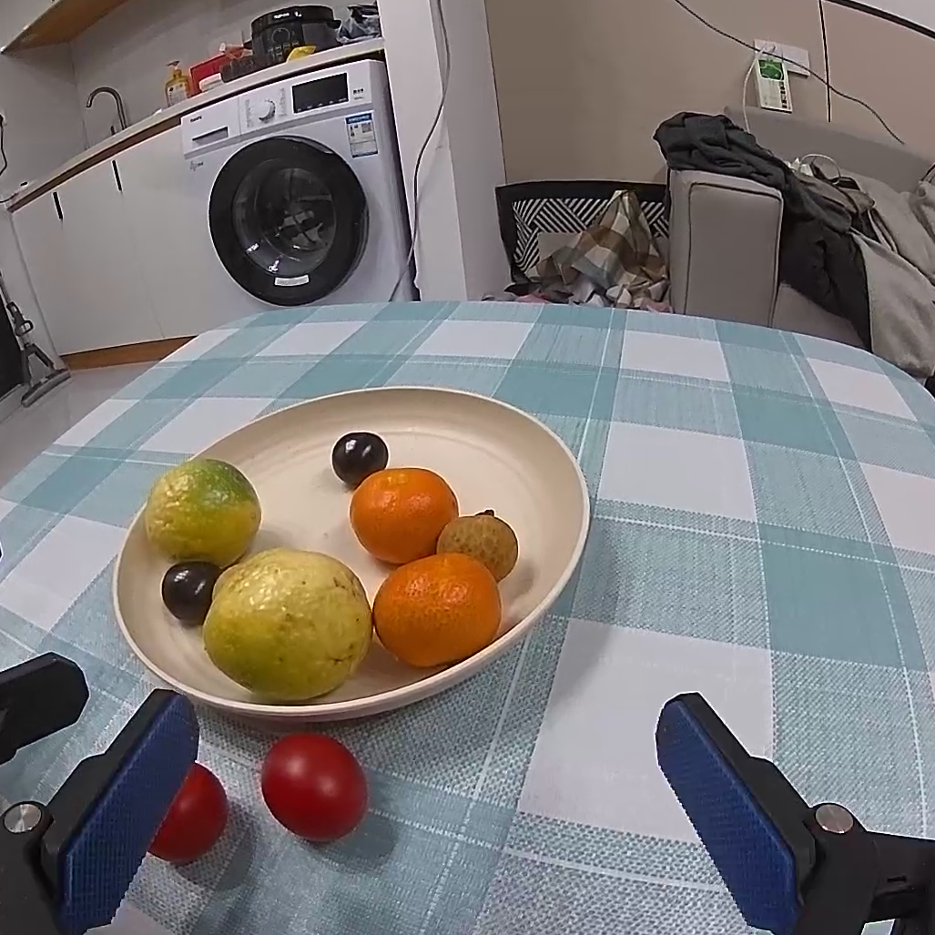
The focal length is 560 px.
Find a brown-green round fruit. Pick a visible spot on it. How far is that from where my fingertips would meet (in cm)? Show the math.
Where the fingertips would meet: pixel (432, 701), depth ≈ 12.9 cm
Brown-green round fruit: pixel (480, 537), depth ≈ 19.4 cm
Forward = object depth - fingertip depth = 19.4 - 12.9 = 6.5 cm
Right of the fingertips ≈ 1.7 cm
Down from the fingertips ≈ -4.0 cm
Straight-line distance = √(forward² + right² + down²) = √(6.5² + 1.7² + (-4.0)²) = 7.8 cm
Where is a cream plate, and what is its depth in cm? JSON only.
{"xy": [500, 460], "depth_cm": 26.1}
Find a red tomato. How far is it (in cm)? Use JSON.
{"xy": [312, 784], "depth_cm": 13.4}
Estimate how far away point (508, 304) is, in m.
0.467
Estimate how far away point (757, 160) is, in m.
0.734
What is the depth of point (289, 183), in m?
1.321
